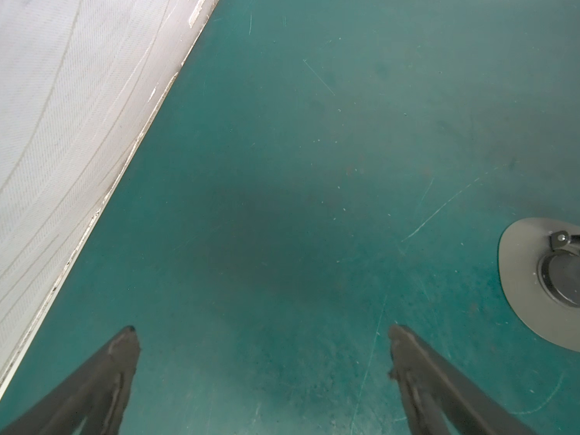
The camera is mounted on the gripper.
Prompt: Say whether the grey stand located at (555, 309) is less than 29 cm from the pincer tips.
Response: Yes.

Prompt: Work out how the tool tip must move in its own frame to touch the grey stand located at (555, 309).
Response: 19.7 cm to the right / 5.3 cm down / 6.1 cm forward.

